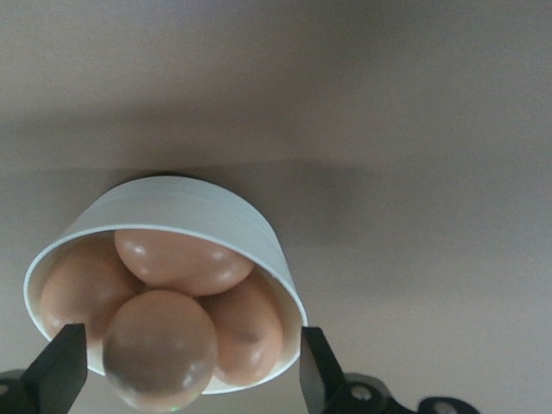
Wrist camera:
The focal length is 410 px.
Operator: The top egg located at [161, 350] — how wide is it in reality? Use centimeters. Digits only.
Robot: 4.2
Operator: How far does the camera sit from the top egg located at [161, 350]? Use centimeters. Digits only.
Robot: 14.0
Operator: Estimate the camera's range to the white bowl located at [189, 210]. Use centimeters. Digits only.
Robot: 15.2
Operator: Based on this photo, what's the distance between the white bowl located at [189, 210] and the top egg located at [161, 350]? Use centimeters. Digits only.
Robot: 5.0
